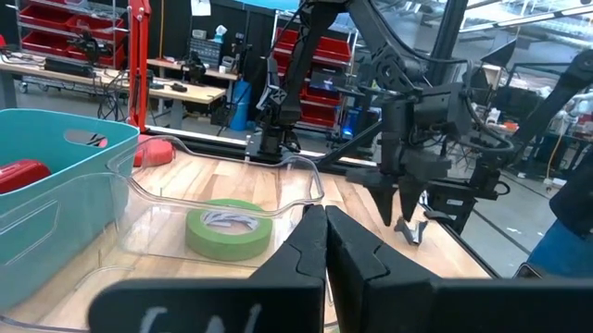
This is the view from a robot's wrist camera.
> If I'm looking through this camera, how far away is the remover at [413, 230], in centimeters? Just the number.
51.7
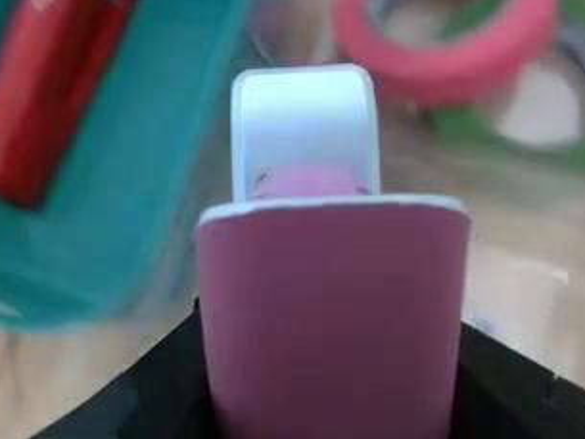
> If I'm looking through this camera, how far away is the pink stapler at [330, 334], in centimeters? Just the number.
7.2
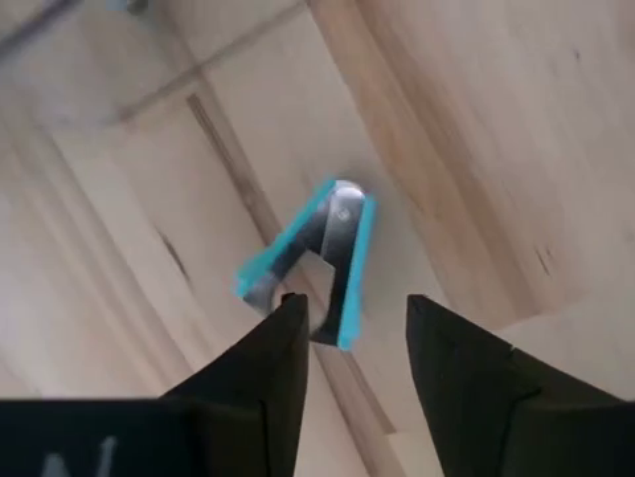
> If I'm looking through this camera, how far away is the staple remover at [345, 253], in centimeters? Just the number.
14.2
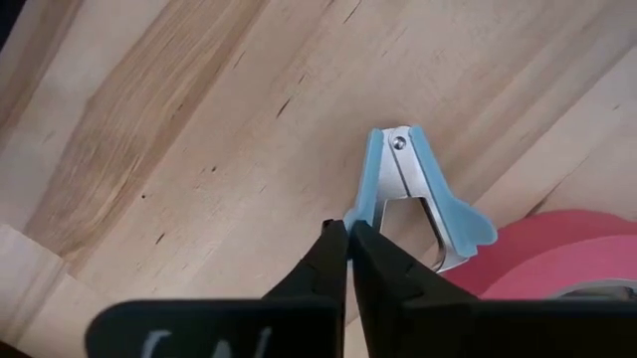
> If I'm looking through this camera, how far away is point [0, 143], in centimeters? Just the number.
12.3
